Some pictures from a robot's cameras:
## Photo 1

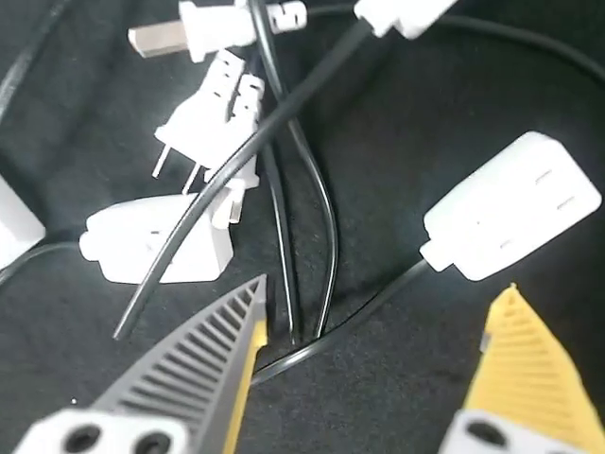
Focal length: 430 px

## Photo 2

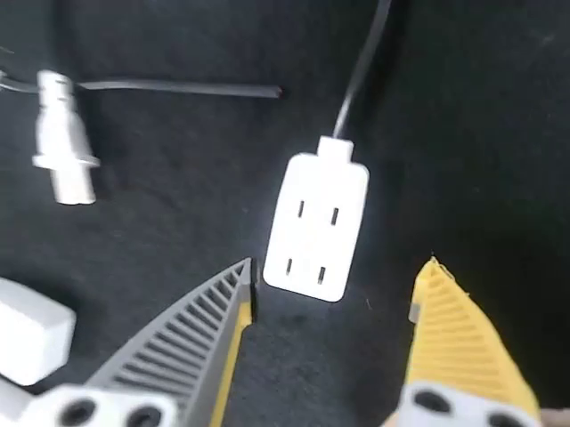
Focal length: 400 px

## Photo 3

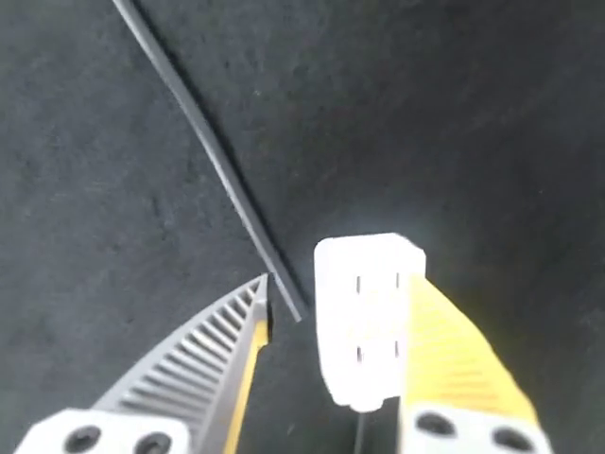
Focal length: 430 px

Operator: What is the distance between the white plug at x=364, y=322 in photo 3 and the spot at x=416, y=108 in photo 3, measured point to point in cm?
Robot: 6.6 cm.
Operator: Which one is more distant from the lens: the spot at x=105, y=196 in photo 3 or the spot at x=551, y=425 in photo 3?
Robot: The spot at x=551, y=425 in photo 3.
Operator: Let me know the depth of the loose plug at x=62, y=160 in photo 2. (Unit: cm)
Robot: 15.9 cm.
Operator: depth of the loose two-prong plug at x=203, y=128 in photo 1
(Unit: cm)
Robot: 14.8 cm.
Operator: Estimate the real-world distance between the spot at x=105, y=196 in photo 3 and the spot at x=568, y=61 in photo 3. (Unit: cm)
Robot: 14.7 cm.
